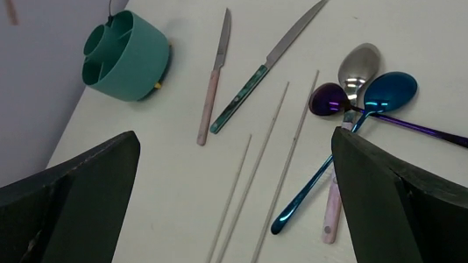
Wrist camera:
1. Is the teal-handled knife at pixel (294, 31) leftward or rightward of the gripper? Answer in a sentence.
To bring the tool in line with the teal-handled knife at pixel (294, 31), nudge it right.
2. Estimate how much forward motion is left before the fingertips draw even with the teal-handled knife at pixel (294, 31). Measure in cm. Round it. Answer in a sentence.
The approach depth from the fingertips to the teal-handled knife at pixel (294, 31) is about 27cm.
